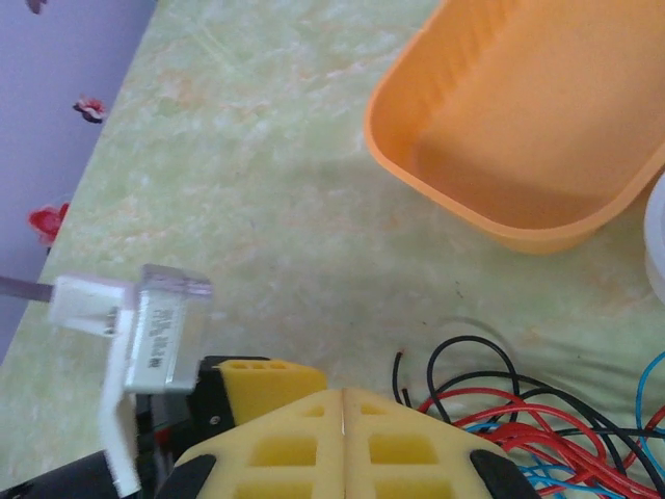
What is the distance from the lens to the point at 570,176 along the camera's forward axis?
0.256 metres

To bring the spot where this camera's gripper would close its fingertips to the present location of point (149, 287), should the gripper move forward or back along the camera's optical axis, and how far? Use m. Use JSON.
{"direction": "forward", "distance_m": 0.046}

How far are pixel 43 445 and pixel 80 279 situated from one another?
0.358 metres

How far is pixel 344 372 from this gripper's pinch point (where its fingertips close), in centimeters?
20.0

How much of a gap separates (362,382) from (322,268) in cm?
9.2

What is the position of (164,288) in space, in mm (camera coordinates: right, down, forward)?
(-59, 13, 140)

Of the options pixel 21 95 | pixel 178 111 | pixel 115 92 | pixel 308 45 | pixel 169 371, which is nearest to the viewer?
pixel 169 371

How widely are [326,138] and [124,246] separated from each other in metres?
0.255

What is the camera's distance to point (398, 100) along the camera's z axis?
278mm

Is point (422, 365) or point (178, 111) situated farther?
point (178, 111)

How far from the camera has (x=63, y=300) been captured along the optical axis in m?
0.157

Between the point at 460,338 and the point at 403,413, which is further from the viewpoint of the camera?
the point at 460,338

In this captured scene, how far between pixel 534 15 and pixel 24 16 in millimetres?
594

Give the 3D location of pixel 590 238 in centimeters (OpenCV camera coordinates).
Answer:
(15.5, -0.7, 24.4)

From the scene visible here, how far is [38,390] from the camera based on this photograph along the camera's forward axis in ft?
1.409

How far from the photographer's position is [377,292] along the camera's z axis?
29.5cm

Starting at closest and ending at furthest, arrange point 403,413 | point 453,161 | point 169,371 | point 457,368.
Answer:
point 403,413
point 169,371
point 457,368
point 453,161

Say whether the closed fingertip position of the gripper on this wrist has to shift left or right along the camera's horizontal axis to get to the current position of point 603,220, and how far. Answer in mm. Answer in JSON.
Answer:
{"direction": "right", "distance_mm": 122}

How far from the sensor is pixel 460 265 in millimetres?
274

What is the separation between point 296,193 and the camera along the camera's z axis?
0.355 metres

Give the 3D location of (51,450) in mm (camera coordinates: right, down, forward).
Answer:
(-279, 197, 393)

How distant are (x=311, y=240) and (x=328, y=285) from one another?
43 millimetres

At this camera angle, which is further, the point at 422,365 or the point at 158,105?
the point at 158,105

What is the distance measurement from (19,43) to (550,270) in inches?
25.73

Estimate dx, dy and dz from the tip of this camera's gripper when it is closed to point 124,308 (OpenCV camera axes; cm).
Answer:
(-7.4, -1.7, 4.5)

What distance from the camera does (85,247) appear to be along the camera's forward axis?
0.471 metres

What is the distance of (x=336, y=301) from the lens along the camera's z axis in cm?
30.7
